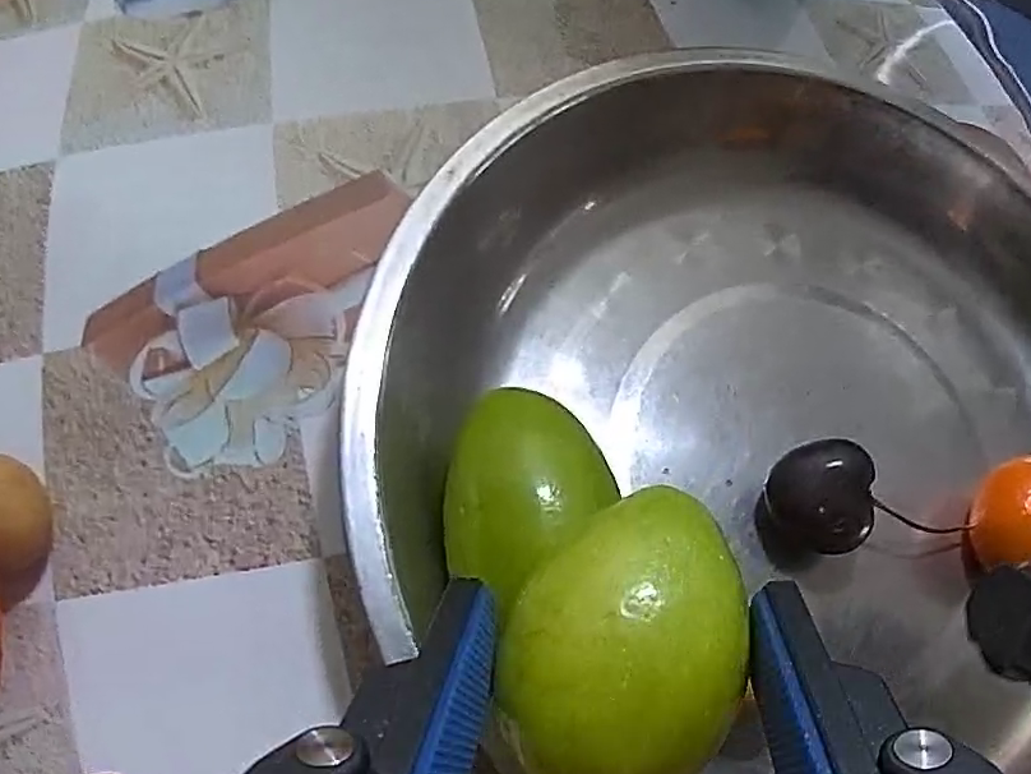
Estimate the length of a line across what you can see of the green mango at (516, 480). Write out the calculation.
True span ≈ 3.8 cm
Edges: (445, 552), (578, 419)
Span in the image = √((578 - 445)² + (552 - 419)²) = 188 px
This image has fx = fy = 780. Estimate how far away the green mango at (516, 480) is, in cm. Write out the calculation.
Distance from the camera = focal length × true span / span in the image = 780 × 3.8 / 188 = 15.8 cm
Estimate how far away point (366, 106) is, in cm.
20.8
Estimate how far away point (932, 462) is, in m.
0.209
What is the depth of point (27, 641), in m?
0.134
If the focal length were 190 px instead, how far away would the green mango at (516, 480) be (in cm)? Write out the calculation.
Distance from the camera = focal length × true span / span in the image = 190 × 3.8 / 188 = 3.8 cm
